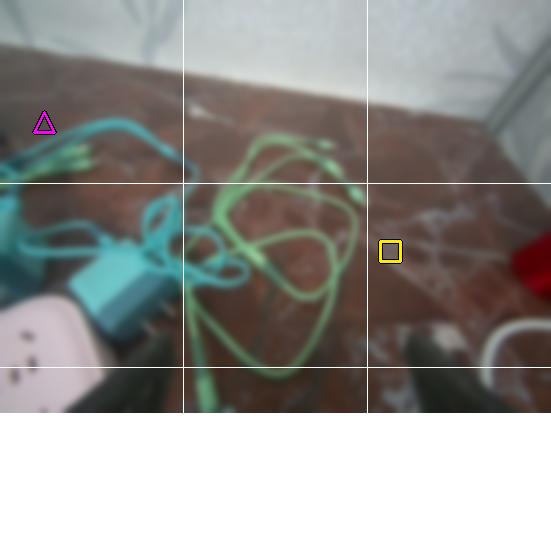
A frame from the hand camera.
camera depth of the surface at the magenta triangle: 27.8cm
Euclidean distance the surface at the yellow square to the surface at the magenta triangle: 39.1cm
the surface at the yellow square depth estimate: 20.2cm
